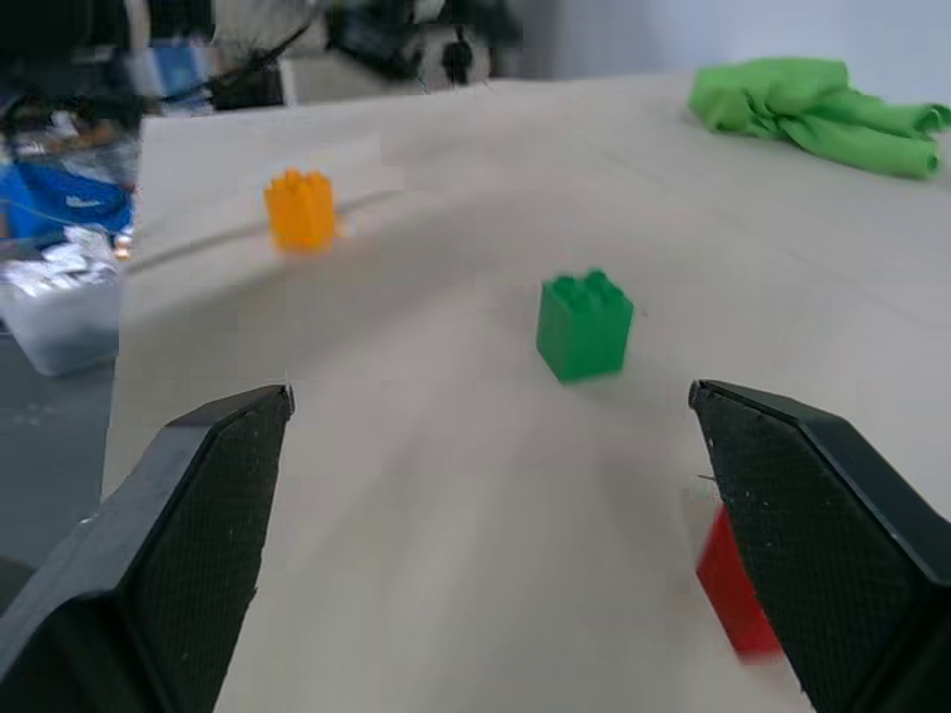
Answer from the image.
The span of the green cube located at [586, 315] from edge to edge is 41 mm.
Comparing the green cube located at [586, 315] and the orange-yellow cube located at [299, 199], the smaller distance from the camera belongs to the green cube.
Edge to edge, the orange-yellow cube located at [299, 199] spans 39 mm.
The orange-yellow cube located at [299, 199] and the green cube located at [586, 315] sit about 202 mm from each other.
